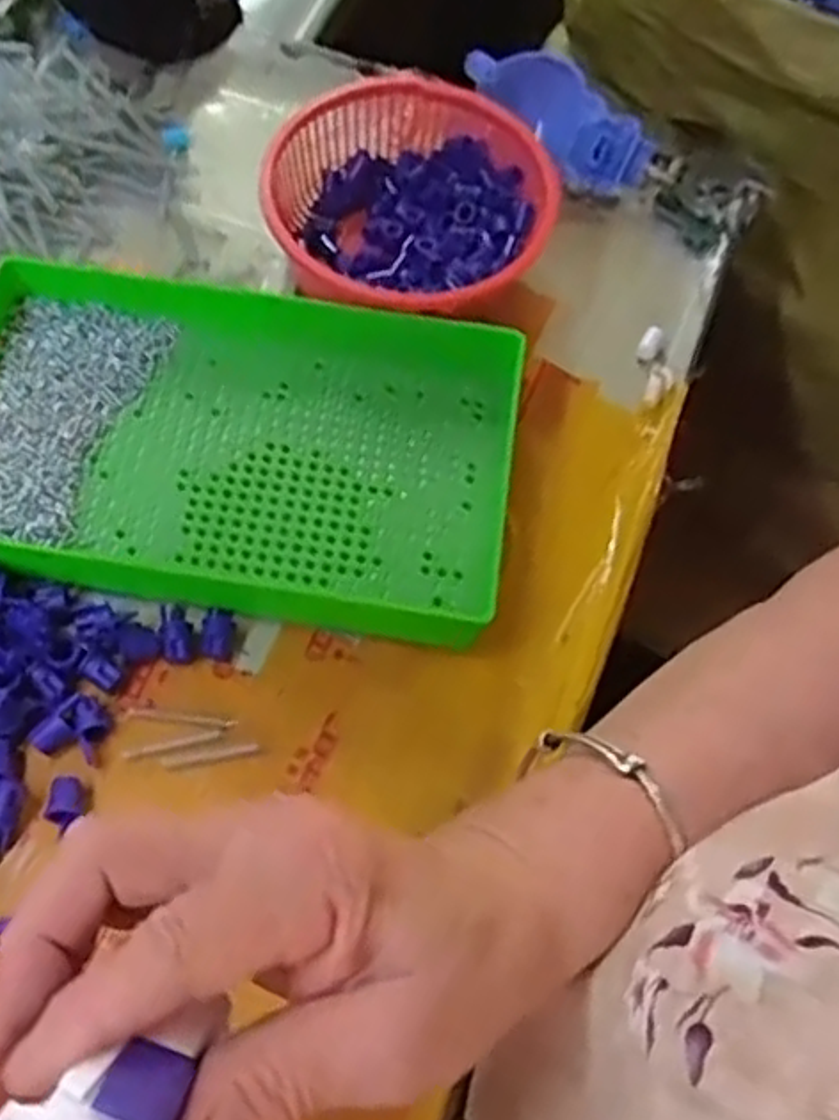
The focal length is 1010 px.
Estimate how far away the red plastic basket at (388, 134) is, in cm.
49.2
